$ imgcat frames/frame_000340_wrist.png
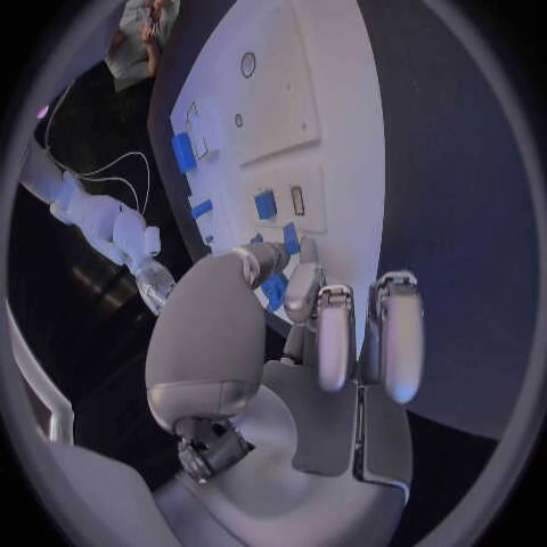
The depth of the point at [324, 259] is 16.7 cm.
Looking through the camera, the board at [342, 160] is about 10.6 cm away.
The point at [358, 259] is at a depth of 13.8 cm.
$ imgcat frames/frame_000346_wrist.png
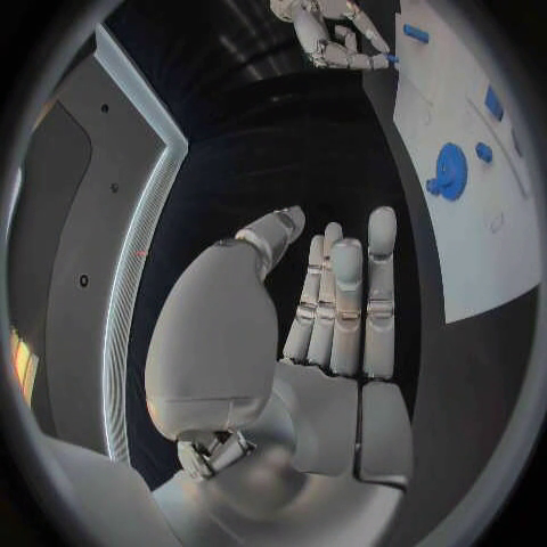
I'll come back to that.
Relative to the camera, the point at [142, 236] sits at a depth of 100.0 cm.
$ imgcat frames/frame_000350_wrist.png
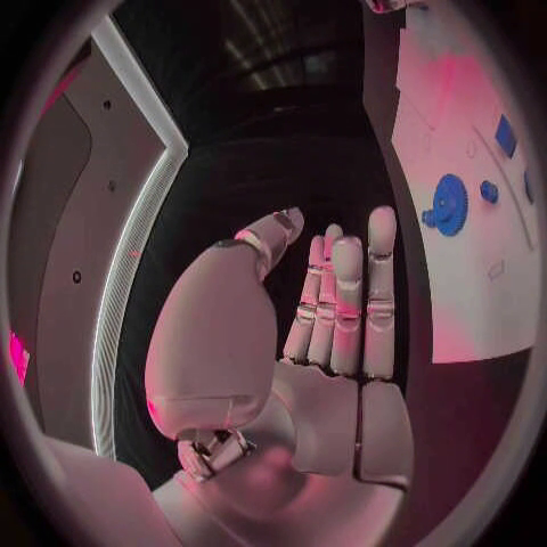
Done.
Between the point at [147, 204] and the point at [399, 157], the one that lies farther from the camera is the point at [147, 204].
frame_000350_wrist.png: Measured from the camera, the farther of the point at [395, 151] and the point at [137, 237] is the point at [137, 237].
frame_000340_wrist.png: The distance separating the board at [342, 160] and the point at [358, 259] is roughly 7.5 cm.
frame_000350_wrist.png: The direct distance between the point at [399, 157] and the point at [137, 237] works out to 160.2 cm.
